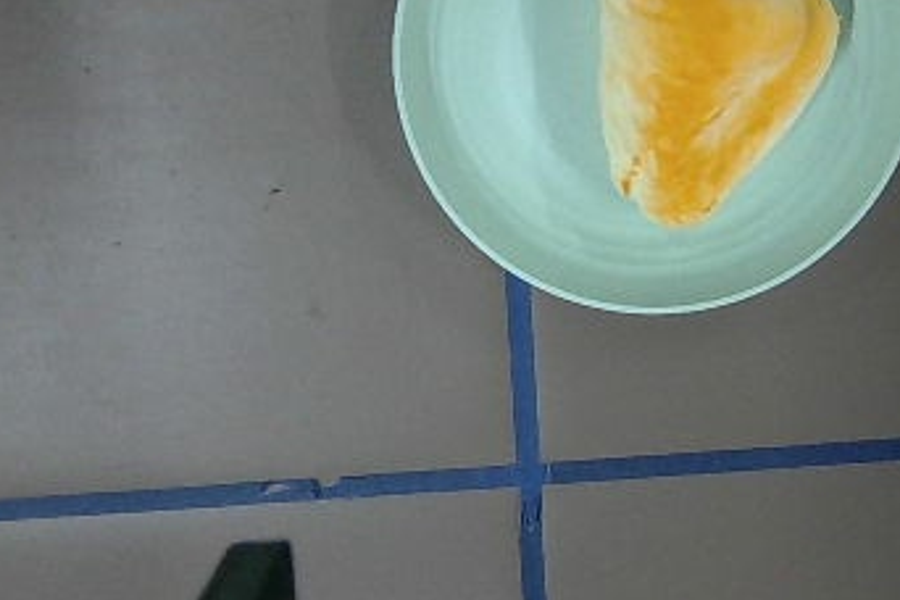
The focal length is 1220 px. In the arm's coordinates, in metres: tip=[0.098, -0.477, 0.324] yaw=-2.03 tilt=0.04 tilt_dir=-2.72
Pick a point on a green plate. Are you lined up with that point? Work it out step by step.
Green plate: pixel (488, 122)
Where the gripper would land: (578, 164)
Gap right in the picture ≈ -0.034 m
Gap up in the picture ≈ 0.018 m
Picture right, in the arm's axes = (cos(yaw), sin(yaw)) = (cos(-2.03), sin(-2.03)) = (-0.443, -0.896)
Picture up, in the arm's axes = (-sin(yaw), cos(yaw)) = (0.896, -0.443)
Move = gap right × picture right + gap up × picture up = -0.034 × (-0.443, -0.896) + 0.018 × (0.896, -0.443) = (0.031, 0.022) m
Goal = tip + move = (0.098, -0.477) + (0.031, 0.022) = (0.129, -0.455) m
Length of the move = √(0.031² + 0.022²) = 0.038 m
Lined up (within 0.02 m)? 0.038 ≥ 0.02, so no
